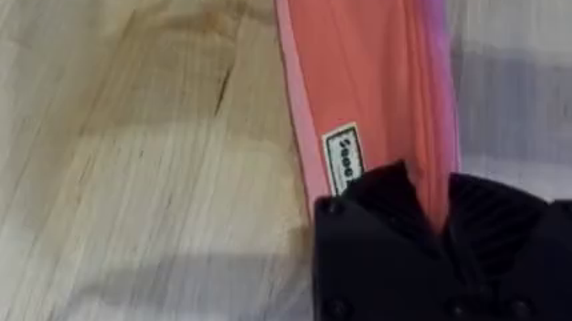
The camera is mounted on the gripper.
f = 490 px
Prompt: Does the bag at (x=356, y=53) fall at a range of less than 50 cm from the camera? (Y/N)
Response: Y

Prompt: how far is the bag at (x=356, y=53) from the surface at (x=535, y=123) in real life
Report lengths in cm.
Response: around 13.6 cm

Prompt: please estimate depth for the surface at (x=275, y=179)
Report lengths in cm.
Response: around 26.4 cm

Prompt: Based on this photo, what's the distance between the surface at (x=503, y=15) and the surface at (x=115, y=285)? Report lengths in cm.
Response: around 27.7 cm

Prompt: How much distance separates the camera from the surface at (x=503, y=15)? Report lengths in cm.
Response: around 30.3 cm

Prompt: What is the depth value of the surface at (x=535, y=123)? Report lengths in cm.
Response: around 27.8 cm

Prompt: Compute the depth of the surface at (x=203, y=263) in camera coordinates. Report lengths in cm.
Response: around 24.9 cm

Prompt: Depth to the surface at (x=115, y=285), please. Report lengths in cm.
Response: around 24.6 cm

